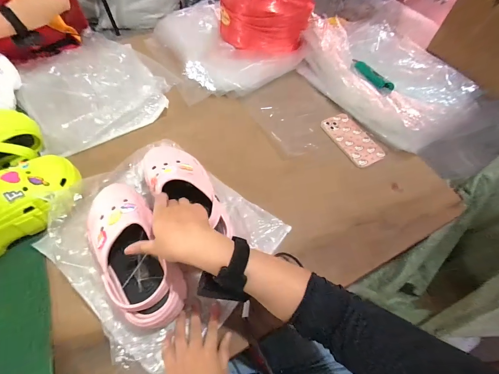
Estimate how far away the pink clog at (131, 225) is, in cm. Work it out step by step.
Edges: (100, 191), (167, 324)
True size across the line of sight ~ 24.3 cm
Apparent size = sqrt((167 - 100)**2 + (324 - 191)**2) = 149 px
Focal length ~ 260 px
Distance from the camera = focal length * true size / apparent size = 260 * 24.3 / 149 = 42.4 cm
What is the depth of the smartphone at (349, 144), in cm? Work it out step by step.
Edges: (329, 117), (374, 163)
True size across the line of sight ~ 15.9 cm
Apparent size = sqrt((374 - 329)**2 + (163 - 117)**2) = 64 px
Distance from the camera = focal length * true size / apparent size = 260 * 15.9 / 64 = 64.6 cm
